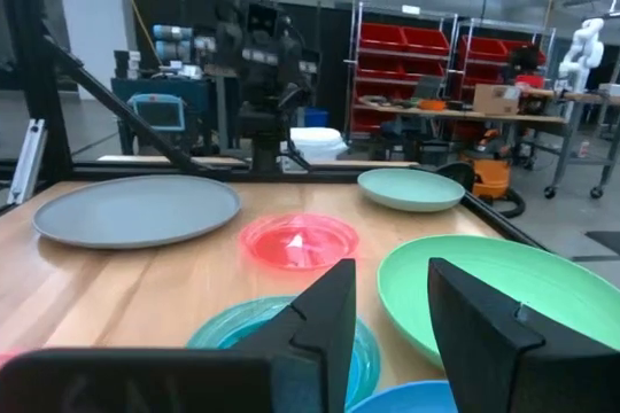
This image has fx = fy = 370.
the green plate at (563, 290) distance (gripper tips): 0.37 m.
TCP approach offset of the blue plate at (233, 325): 0.18 m.
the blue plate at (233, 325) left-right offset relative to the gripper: Left: 0.12 m.
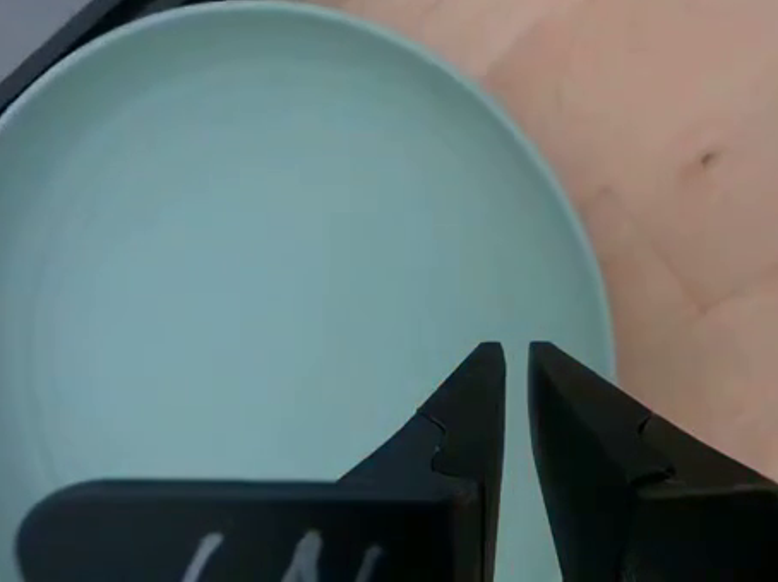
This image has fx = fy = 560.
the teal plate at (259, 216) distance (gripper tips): 0.10 m.
